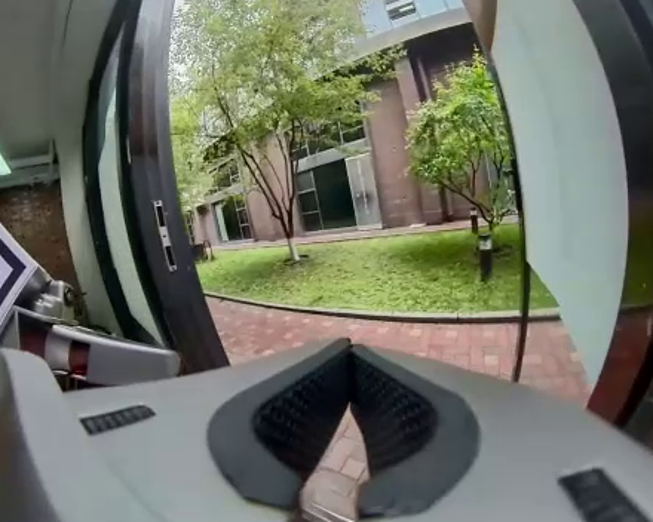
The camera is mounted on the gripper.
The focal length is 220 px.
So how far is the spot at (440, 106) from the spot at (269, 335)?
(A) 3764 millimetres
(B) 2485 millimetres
A
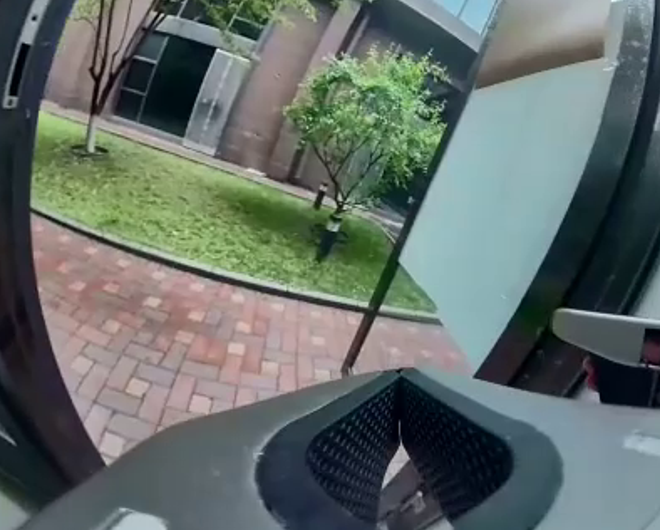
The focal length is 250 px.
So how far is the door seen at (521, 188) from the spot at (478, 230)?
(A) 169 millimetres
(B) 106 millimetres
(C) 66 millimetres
A
